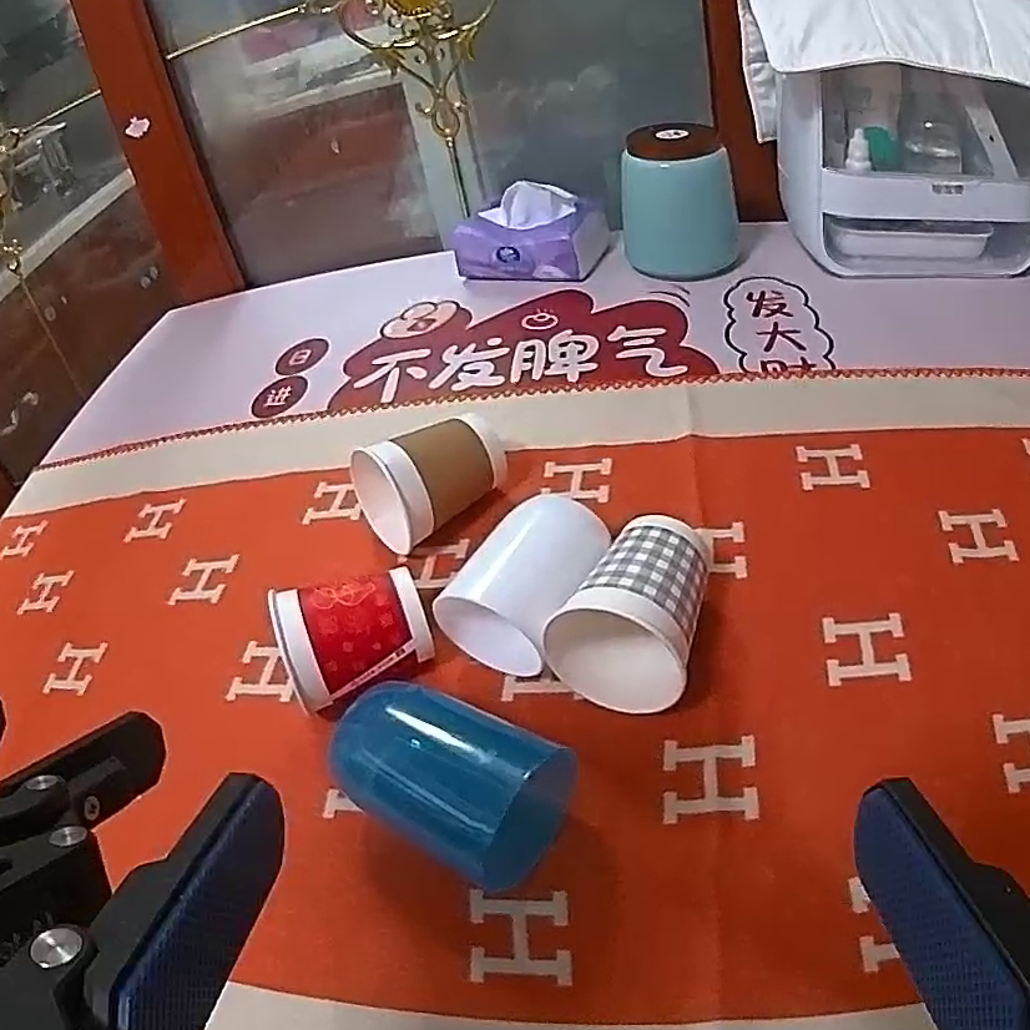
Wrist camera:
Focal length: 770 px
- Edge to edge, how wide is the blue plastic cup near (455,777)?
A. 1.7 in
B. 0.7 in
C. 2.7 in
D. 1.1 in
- C. 2.7 in
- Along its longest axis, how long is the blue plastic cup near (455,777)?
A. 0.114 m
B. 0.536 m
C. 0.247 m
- A. 0.114 m
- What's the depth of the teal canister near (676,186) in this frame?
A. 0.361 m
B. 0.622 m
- B. 0.622 m
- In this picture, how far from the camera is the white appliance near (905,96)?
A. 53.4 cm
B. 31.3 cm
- A. 53.4 cm
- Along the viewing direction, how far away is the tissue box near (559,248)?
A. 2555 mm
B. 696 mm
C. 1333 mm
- B. 696 mm
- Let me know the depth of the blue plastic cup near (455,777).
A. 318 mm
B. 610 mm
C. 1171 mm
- A. 318 mm
